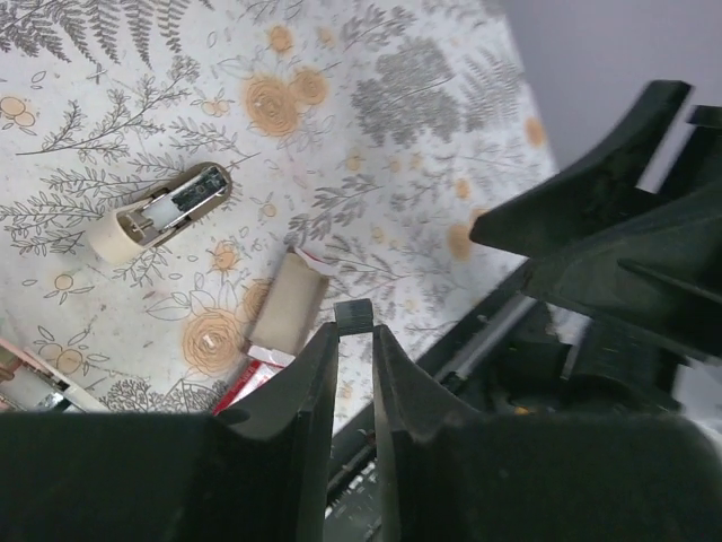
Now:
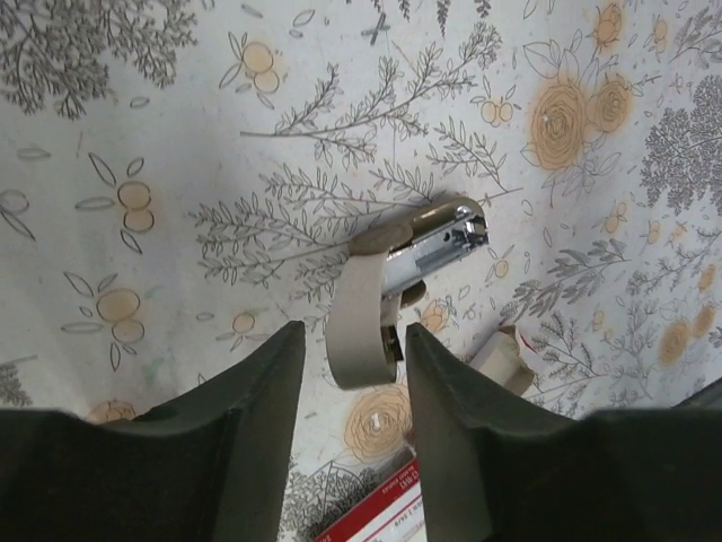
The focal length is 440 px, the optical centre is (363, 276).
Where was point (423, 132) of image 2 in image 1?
[161, 130]
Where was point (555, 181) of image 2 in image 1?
[287, 143]
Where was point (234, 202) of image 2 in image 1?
[26, 200]
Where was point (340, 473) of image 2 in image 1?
[193, 388]
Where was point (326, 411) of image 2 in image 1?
[161, 339]
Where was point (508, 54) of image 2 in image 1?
[208, 70]
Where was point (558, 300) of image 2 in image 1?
[333, 225]
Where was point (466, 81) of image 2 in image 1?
[182, 93]
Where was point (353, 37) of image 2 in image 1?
[81, 82]
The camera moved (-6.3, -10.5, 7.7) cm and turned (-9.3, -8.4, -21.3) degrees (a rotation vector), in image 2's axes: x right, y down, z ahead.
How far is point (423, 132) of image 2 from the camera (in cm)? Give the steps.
Match in image 1: (161, 130)
Lens distortion: small
Corrected for the turn = (161, 130) rotated by (9.3, 8.4, 21.3) degrees = (301, 0)
Parallax in y = 0 − 132 = -132 px
Pixels from centre = 0 − 276 = -276 px
Depth = (focal length × move down − pixels from centre × move ahead) / parallax = (440 × (-10.5) − (-276) × 7.7) / (-132) = (-4620 − (-2125.2)) / (-132) = -2494.8 / (-132) = 18.9 cm
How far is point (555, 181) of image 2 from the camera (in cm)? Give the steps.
Match in image 1: (287, 143)
Lens distortion: small
Corrected for the turn = (287, 143) rotated by (9.3, 8.4, 21.3) degrees = (418, 55)
Parallax in x = 418 − 555 = -137 px
Pixels from centre = 418 − 363 = 55 px
Depth = (focal length × move right − pixels from centre × move ahead) / parallax = (440 × (-6.3) − 55 × 7.7) / (-137) = (-2772 − 423.5) / (-137) = -3195.5 / (-137) = 23.3 cm
